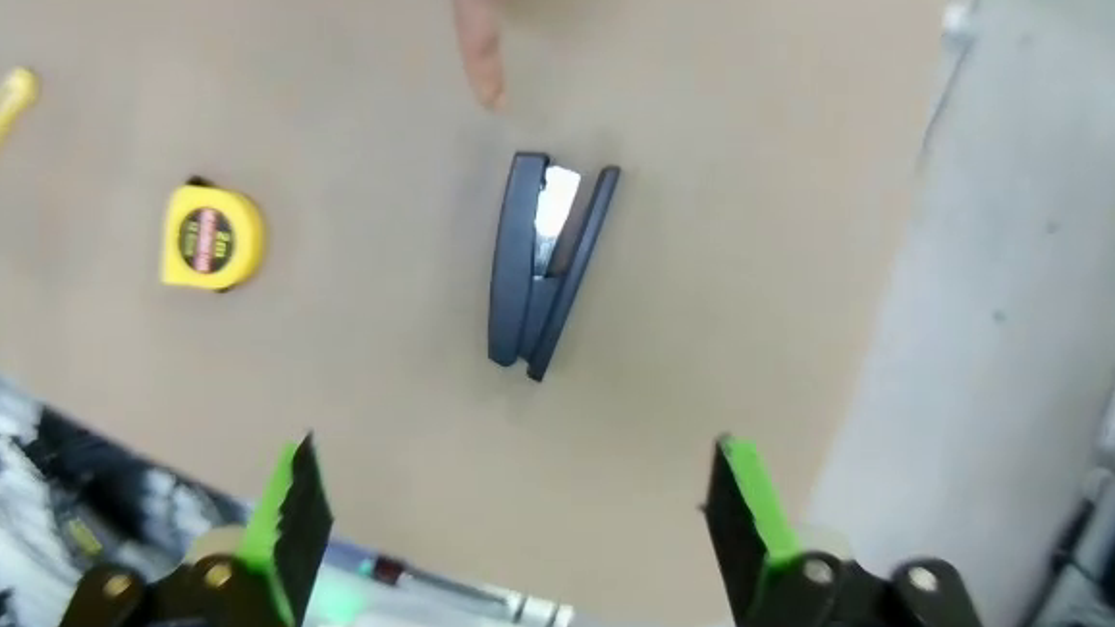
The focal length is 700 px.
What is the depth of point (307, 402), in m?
0.405
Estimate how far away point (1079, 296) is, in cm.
121.7
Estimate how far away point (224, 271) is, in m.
0.382
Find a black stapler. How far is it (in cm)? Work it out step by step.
Pixel: (533, 292)
Endpoints: (501, 363), (566, 169)
Size in the image = sqrt((566 - 501)**2 + (363 - 169)**2) = 205 px
Actual size ~ 10.7 cm
Distance from the camera = focal length * actual size / size in the image = 700 * 10.7 / 205 = 36.5 cm
